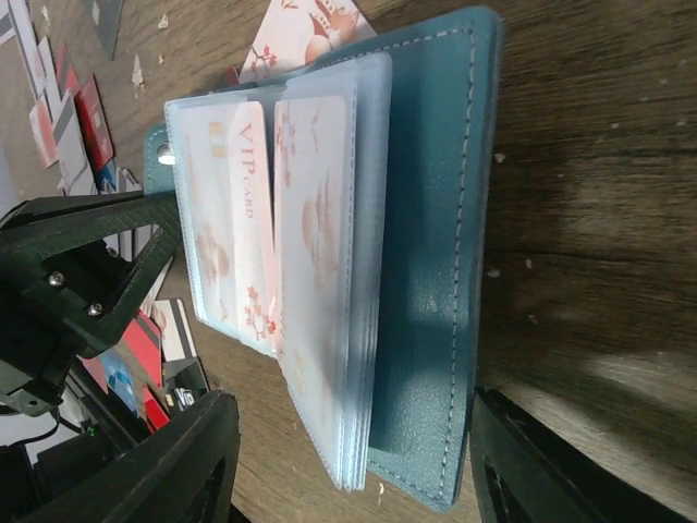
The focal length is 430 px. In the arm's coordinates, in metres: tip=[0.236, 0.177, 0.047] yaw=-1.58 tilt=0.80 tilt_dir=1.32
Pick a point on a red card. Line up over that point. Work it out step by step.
Red card: pixel (88, 104)
Going straight down, the gripper lands at: (365, 407)
Gap right in the picture ≈ -0.277 m
Gap up in the picture ≈ 0.086 m
Picture right, in the arm's axes = (cos(yaw), sin(yaw)) = (cos(-1.58), sin(-1.58)) = (-0.009, -1.000)
Picture up, in the arm's axes = (-sin(yaw), cos(yaw)) = (1.000, -0.009)
Move = gap right · picture right + gap up · picture up = -0.277 · (-0.009, -1.000) + 0.086 · (1.000, -0.009) = (0.088, 0.276) m
Target = tip + move = (0.236, 0.177) + (0.088, 0.276) = (0.324, 0.453) m
Distance to move = √(0.088² + 0.276²) = 0.290 m
Lined up already (within 0.02 m)? 0.290 ≥ 0.02, so no
